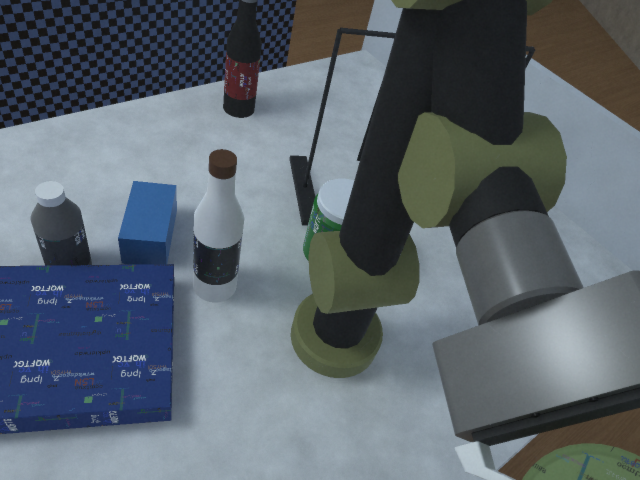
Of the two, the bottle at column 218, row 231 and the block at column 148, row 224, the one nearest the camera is the bottle.
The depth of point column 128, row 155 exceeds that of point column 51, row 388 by 12.2 in.
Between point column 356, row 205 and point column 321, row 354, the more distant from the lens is point column 321, row 354.
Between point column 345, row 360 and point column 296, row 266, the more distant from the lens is point column 296, row 266.
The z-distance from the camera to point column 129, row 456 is 22.5 in.
